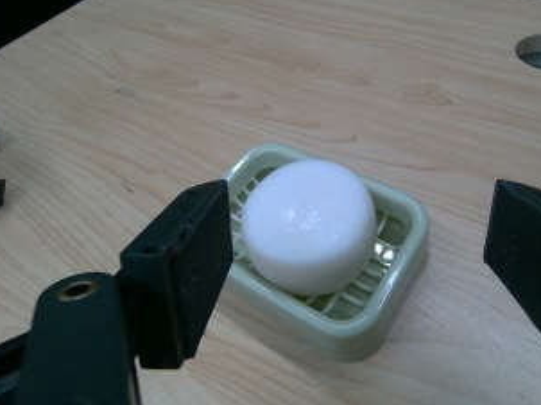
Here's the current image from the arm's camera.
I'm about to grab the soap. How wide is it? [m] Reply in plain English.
The width across the soap works out to 0.066 m.
